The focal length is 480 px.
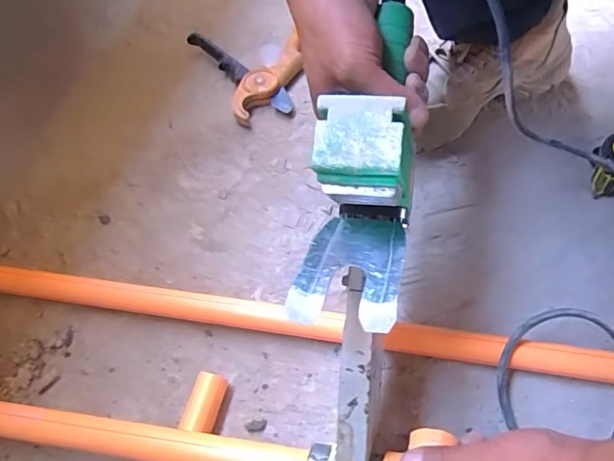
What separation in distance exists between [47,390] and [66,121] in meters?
0.366

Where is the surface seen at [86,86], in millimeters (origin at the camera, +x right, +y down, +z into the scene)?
(-295, -195, 695)

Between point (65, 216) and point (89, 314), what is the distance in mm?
139

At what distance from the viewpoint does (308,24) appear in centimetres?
33.4

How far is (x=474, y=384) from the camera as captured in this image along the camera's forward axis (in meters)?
0.395

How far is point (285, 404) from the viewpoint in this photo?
1.345 feet

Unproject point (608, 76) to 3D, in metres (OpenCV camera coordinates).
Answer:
(0.384, -0.196, 0.578)

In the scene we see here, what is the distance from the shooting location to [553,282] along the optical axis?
43.3 cm

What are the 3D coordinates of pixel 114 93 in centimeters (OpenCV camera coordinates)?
(-26.2, -18.8, 70.3)

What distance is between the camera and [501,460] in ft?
0.883

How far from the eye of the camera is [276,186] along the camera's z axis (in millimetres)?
556

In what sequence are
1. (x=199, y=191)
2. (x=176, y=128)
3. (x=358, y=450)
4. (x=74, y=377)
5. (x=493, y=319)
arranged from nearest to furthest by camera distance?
1. (x=358, y=450)
2. (x=493, y=319)
3. (x=74, y=377)
4. (x=199, y=191)
5. (x=176, y=128)

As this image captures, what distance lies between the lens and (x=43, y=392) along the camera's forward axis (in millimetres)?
451

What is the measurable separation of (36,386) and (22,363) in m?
0.026

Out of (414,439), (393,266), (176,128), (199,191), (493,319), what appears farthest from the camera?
(176,128)

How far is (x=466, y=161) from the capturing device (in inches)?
20.64

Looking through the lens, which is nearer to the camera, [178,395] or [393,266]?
[393,266]

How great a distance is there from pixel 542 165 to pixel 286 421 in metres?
0.383

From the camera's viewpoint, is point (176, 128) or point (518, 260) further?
point (176, 128)

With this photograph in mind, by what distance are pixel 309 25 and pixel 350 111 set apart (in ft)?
0.321

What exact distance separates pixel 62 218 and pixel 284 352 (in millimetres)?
305

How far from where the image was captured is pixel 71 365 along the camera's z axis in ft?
1.516

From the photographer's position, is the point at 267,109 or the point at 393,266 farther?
the point at 267,109
